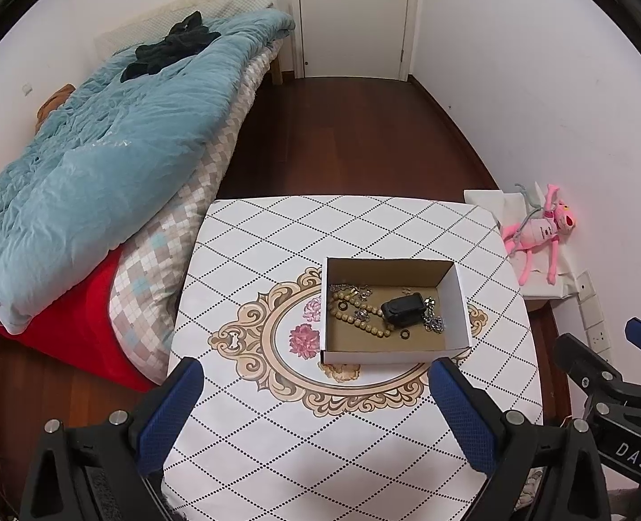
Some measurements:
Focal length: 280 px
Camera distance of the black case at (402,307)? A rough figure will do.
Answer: Depth: 32 cm.
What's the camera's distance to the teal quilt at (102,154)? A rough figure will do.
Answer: It's 35 cm away.
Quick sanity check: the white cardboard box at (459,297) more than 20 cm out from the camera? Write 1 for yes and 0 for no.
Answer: 1
